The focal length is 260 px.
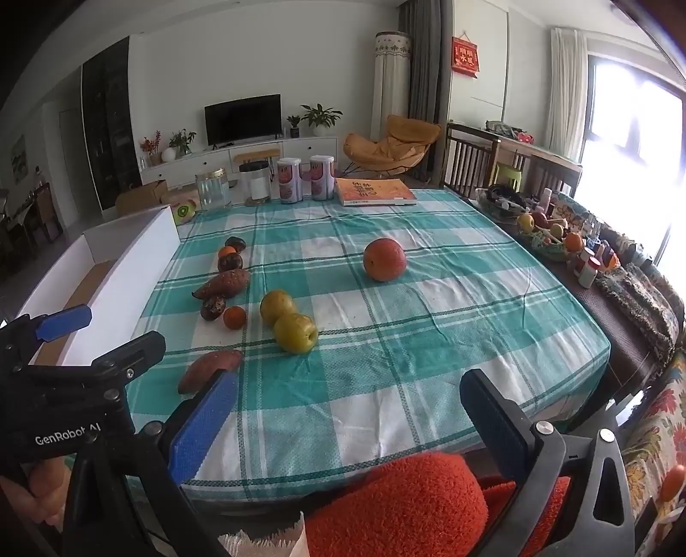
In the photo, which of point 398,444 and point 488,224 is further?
point 488,224

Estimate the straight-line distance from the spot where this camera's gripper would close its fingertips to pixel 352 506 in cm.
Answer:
14.3

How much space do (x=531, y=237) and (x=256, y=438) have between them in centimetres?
88.3

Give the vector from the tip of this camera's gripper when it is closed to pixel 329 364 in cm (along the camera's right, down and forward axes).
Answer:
(-2.3, 4.7, 17.5)

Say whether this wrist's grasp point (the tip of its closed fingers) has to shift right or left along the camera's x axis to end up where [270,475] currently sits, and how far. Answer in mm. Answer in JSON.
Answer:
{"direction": "left", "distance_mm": 75}

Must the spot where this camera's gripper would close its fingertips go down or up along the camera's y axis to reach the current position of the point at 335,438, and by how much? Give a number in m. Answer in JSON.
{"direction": "down", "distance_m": 0.107}

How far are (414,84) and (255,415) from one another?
10.020 feet

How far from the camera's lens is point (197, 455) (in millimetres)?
70

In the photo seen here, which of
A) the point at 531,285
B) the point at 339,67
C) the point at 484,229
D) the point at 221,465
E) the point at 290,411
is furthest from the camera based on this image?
the point at 339,67

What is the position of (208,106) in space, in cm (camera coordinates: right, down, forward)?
(-153.0, -207.1, 206.3)

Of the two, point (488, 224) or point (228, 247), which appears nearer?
point (228, 247)

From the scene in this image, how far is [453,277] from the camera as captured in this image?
444 millimetres

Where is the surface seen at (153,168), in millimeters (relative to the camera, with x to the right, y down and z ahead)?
(-2233, -1450, 2169)

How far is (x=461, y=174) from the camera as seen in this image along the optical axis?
6.771 feet

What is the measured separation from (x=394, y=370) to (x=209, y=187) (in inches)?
25.52

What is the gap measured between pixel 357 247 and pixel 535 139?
3412mm

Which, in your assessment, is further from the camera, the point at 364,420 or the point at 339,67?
the point at 339,67

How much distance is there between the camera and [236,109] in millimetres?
2182

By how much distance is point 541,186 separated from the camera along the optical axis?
237.8 centimetres

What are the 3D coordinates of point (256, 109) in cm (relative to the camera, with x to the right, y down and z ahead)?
(-99.6, -203.8, 225.1)

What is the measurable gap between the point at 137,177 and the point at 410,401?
3.530 m

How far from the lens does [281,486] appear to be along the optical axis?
197 millimetres

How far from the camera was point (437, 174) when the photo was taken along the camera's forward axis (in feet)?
7.657

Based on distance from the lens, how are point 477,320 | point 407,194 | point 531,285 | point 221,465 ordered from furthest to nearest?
point 407,194 → point 531,285 → point 477,320 → point 221,465

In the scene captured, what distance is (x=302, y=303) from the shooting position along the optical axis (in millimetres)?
384

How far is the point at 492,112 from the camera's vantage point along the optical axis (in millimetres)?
1978

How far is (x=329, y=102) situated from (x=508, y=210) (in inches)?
101.49
